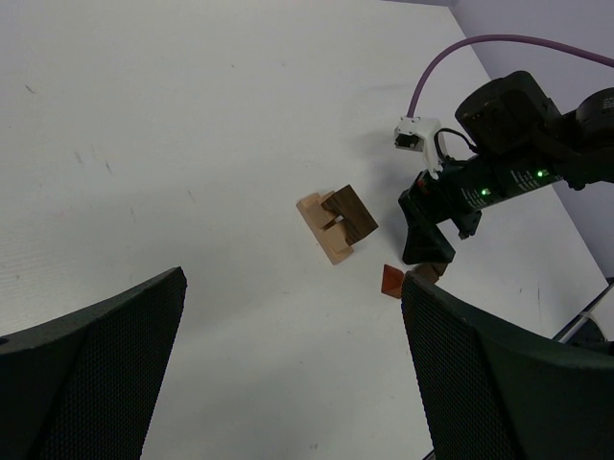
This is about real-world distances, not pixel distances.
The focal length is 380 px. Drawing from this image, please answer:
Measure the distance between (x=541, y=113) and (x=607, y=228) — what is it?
23.30 inches

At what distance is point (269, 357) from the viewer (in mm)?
397

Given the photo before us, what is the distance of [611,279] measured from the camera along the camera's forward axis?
77.4 cm

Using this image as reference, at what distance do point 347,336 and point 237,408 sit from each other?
0.150 m

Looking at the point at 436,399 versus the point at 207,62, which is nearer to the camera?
the point at 436,399

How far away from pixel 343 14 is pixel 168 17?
1.054 feet

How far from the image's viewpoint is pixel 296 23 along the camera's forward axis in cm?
60.1

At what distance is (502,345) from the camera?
0.252 ft

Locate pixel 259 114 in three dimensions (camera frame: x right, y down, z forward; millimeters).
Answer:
(-62, -158, 503)

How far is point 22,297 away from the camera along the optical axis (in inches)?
12.60

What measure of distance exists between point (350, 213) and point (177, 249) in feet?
0.624

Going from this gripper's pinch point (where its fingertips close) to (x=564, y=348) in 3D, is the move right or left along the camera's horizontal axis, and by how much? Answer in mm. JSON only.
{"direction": "right", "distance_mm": 60}

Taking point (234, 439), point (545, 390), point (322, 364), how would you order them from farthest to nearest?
point (322, 364), point (234, 439), point (545, 390)

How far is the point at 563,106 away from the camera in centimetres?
76.4

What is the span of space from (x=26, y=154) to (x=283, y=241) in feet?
0.902

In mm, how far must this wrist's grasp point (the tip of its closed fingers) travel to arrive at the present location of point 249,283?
275

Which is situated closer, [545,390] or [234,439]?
[545,390]

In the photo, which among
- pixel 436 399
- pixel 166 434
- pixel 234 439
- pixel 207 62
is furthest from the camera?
pixel 207 62

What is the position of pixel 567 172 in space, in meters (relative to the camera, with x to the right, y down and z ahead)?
(0.250, -0.057, 0.355)

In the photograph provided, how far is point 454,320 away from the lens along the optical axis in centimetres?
9.5

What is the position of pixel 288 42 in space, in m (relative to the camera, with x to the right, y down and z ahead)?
(-0.027, -0.293, 0.576)

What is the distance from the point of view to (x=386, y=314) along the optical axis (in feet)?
1.583

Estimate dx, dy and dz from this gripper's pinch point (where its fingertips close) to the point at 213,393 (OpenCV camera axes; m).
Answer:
(-0.083, 0.138, 0.212)

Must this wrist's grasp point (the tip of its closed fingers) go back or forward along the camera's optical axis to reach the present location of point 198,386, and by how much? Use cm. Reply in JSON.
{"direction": "forward", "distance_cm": 20.8}

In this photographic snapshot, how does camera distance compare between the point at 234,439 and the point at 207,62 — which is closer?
the point at 234,439

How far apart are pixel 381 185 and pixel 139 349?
0.488m

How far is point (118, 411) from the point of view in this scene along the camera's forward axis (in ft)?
0.322
